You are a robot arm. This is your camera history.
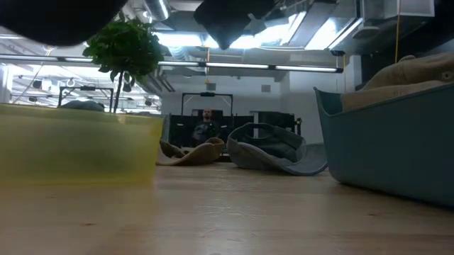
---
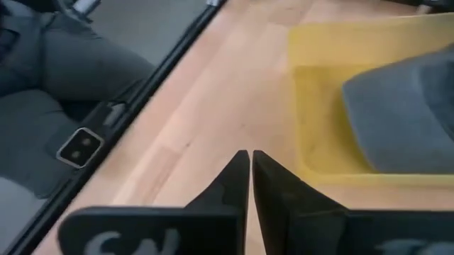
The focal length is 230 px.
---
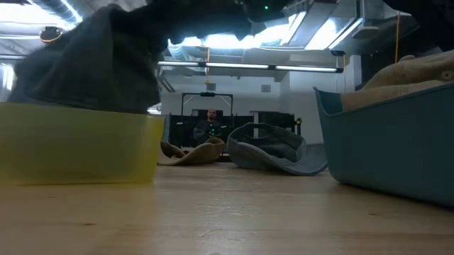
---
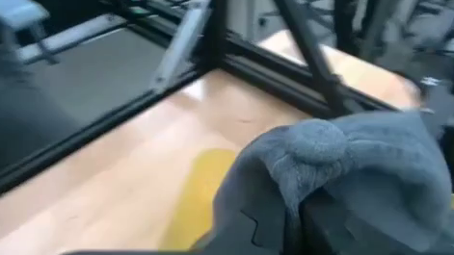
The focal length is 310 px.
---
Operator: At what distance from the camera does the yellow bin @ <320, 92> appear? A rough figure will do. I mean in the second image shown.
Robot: 311 millimeters
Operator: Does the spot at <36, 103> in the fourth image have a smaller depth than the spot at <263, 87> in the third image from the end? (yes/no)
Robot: no
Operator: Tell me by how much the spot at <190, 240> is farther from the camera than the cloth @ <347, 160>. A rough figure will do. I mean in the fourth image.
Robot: 201 millimeters
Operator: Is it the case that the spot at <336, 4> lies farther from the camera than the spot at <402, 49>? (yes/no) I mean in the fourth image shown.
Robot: no
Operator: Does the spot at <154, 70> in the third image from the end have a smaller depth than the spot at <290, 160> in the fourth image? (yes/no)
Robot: no
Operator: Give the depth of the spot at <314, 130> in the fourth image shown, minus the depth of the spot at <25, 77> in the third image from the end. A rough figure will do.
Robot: -450 millimeters
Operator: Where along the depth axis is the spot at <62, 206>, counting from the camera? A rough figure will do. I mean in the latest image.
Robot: 318 millimeters
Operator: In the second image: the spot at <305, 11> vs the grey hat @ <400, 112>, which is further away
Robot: the spot at <305, 11>
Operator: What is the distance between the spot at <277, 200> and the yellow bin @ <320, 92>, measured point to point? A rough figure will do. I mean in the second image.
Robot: 276 millimeters
